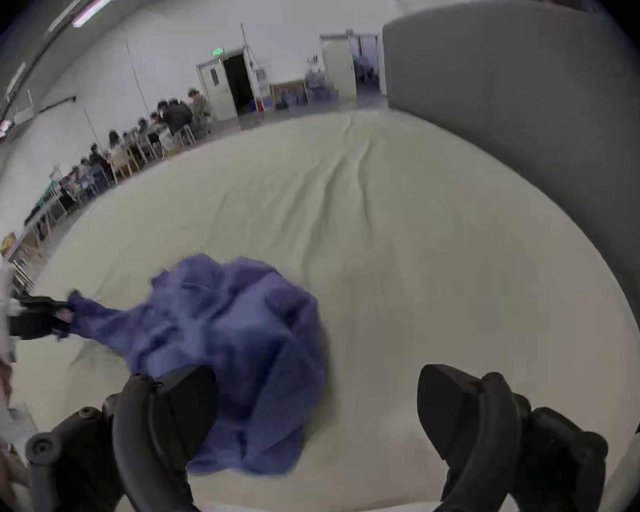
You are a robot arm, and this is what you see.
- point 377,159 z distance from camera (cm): 46.3
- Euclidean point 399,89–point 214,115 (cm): 640.7
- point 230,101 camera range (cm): 522.1
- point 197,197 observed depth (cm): 46.4
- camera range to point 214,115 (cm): 510.4
